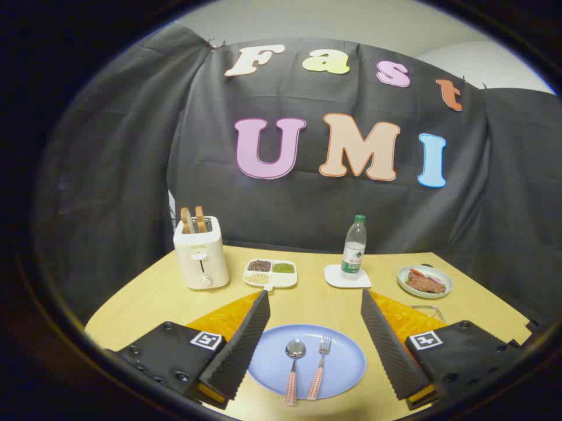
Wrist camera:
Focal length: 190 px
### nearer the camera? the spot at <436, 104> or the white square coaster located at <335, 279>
the white square coaster located at <335, 279>

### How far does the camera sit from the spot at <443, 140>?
655 millimeters

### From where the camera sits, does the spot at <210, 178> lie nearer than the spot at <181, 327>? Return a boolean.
false

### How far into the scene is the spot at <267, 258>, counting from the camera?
675 millimeters

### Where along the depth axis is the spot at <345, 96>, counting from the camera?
693 millimeters

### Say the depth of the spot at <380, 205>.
757 millimeters

